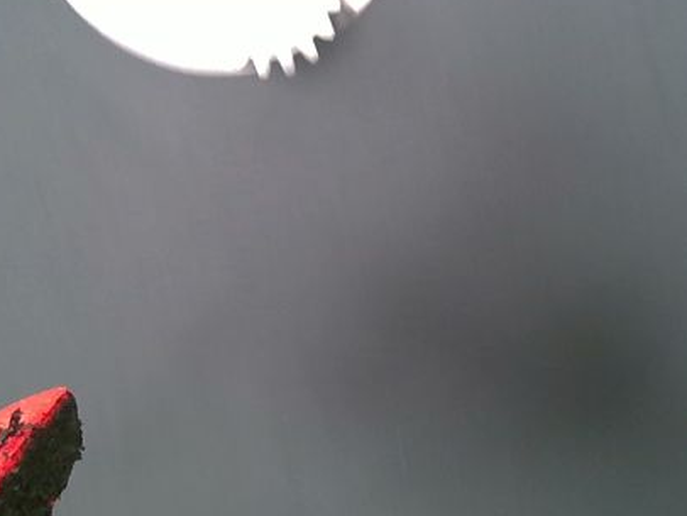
pixel (412, 78) distance to camera (millimeters)	201
pixel (104, 356) to pixel (298, 254) straight line (millimeters)	80
distance from camera to pixel (22, 295) (millimeters)	227
